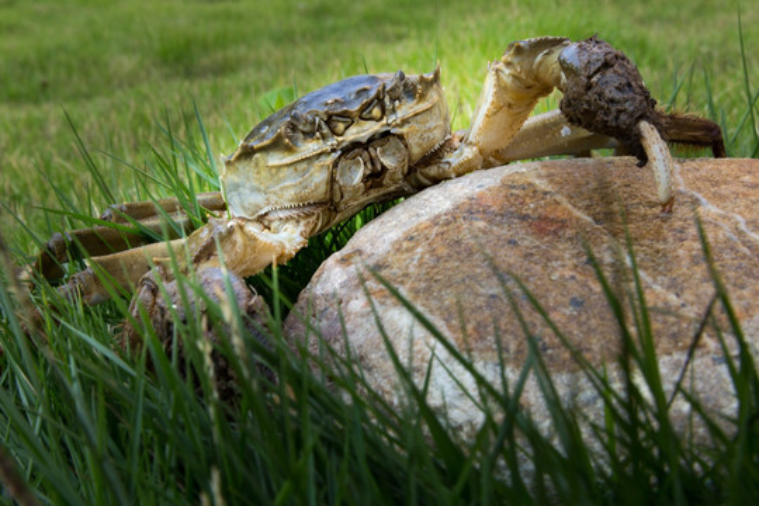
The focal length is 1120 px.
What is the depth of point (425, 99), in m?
0.369
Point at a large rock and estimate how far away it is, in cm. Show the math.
Location: (560, 276)
Edge pixels: (294, 309), (758, 250)
Apparent span = sqrt((758 - 294)^2 + (309 - 250)^2) = 468 px
True span ≈ 12.4 cm
Distance = focal length * true span / apparent span = 1120 * 12.4 / 468 = 29.7 cm
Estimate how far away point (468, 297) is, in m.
0.287
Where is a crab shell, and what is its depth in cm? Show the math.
Location: (336, 148)
Edge pixels: (226, 198), (443, 100)
Apparent span = sqrt((443 - 226)^2 + (198 - 100)^2) = 238 px
True span ≈ 7.6 cm
Distance = focal length * true span / apparent span = 1120 * 7.6 / 238 = 35.8 cm
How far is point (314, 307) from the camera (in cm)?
31.2
